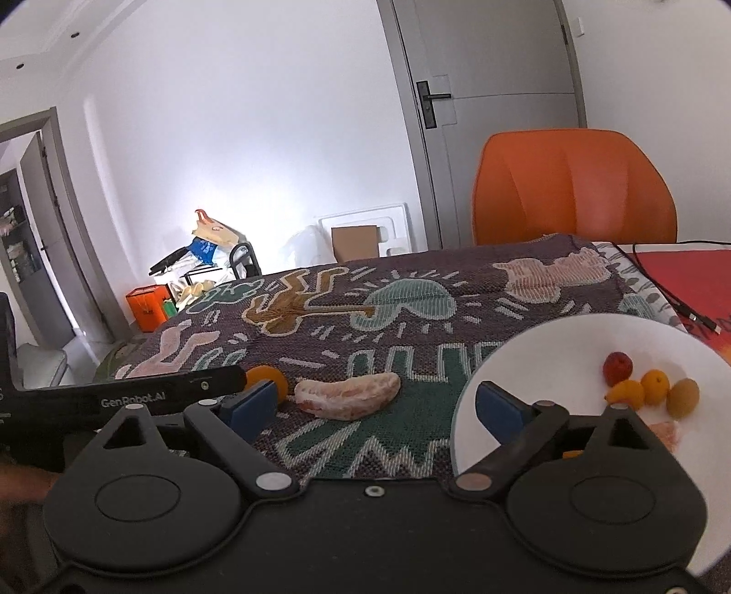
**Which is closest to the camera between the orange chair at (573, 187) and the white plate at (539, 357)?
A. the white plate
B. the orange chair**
A.

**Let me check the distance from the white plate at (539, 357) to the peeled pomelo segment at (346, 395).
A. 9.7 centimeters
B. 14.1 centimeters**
B.

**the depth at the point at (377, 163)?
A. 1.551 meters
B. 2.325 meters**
A.

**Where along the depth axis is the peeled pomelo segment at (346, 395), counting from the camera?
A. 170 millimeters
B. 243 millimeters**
B.

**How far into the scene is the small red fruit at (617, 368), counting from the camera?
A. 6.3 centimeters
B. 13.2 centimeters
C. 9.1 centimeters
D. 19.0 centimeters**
D.

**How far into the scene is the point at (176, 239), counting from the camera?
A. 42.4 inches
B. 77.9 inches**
B.

